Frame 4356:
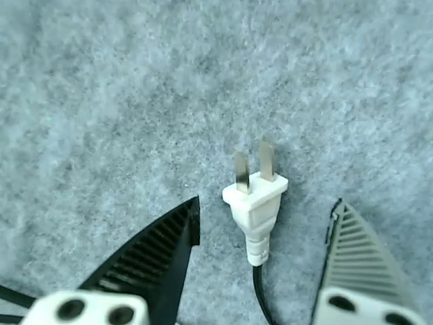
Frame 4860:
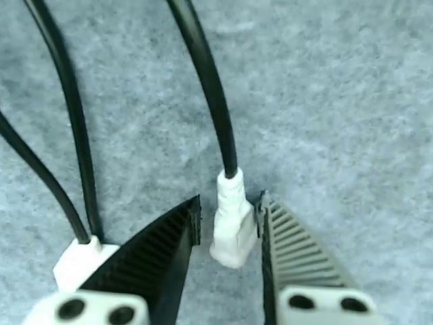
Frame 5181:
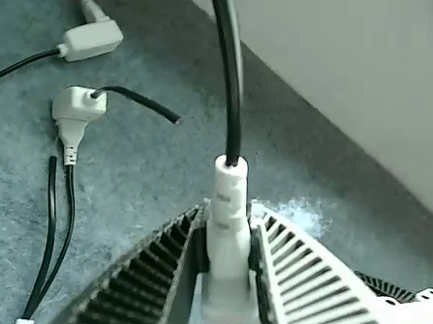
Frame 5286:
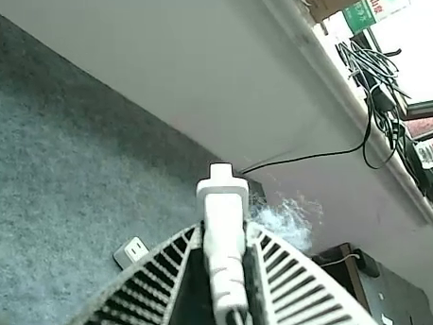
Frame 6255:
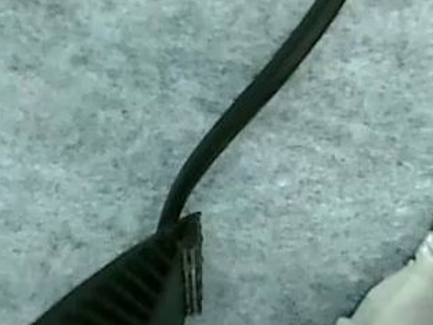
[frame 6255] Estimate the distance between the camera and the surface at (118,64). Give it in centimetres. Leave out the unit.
11.2
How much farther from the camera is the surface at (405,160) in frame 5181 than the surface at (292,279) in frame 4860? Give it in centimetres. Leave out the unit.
53.5
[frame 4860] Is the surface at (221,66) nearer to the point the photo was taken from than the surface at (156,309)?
no
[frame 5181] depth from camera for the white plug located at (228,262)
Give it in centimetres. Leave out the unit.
12.5
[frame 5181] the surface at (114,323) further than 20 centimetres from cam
no
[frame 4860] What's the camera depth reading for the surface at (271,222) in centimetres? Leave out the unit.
10.9
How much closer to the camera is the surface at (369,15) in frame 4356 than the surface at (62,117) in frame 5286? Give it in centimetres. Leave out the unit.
37.8
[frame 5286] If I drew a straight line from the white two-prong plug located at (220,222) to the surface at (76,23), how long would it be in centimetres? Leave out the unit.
47.4
